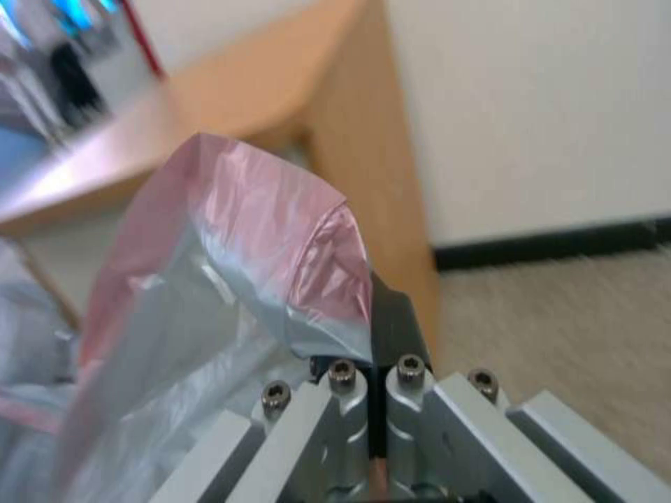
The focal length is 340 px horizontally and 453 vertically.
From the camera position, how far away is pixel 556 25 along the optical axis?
493 mm

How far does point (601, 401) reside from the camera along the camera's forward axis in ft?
1.544

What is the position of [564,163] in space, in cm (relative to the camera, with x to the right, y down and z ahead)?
(40.4, -11.6, 60.0)

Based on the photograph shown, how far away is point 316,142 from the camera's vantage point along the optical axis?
256 mm

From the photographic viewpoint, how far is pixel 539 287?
0.607 m

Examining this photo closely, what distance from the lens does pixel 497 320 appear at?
596mm

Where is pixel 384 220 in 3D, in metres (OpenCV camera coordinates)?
(0.057, -0.028, 0.410)

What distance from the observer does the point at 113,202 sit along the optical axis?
0.969 ft

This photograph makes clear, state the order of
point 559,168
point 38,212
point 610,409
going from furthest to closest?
point 559,168, point 610,409, point 38,212

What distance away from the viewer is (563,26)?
0.492 m

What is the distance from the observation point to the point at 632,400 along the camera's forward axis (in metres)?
0.459

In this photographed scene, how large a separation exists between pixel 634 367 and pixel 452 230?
1.096 ft

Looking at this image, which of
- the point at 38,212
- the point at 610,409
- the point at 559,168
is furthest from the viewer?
the point at 559,168

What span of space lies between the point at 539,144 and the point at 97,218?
64.8 centimetres

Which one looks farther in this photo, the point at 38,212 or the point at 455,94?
the point at 455,94

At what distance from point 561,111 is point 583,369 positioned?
30.9 centimetres

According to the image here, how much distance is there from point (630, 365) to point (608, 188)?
0.831 ft

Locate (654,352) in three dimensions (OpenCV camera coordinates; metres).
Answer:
(0.457, 0.110, 0.486)

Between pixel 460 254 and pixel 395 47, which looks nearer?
pixel 395 47

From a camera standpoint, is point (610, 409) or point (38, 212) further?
point (610, 409)

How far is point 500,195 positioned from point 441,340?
244 mm

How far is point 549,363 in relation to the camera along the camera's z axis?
1.720 feet
